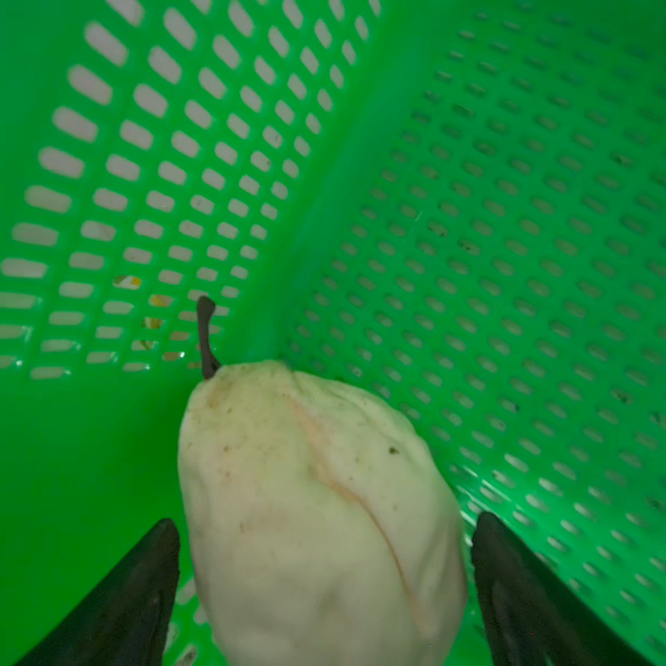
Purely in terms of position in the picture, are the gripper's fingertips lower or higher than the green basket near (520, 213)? lower
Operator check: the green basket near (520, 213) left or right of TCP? right
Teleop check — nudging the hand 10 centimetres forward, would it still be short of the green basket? no
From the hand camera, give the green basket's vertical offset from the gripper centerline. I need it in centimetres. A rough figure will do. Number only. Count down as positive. -6
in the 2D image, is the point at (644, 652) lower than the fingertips yes
